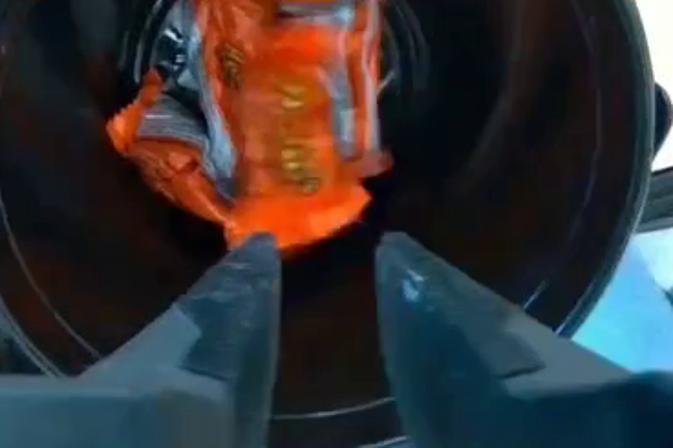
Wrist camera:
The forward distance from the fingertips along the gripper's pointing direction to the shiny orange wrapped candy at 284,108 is 9.0 centimetres.
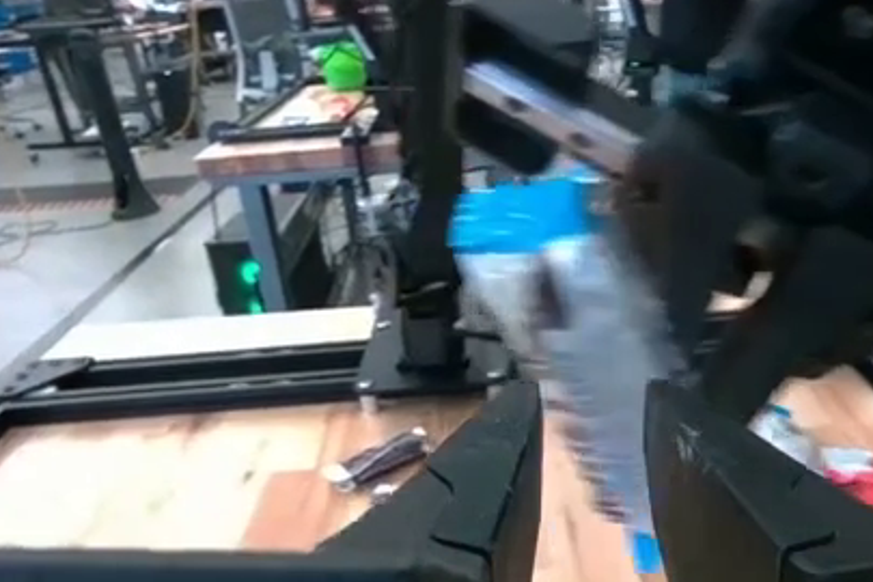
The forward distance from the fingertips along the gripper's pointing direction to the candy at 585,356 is 1.4 centimetres.
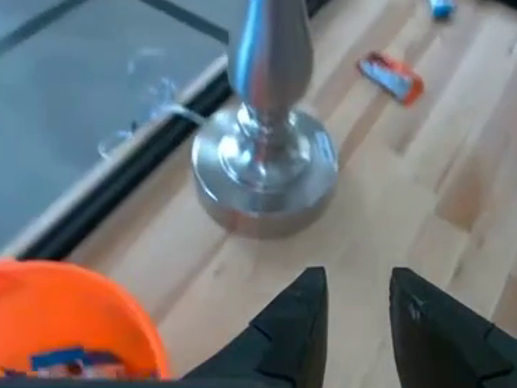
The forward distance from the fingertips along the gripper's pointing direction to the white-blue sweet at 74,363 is 13.4 centimetres.
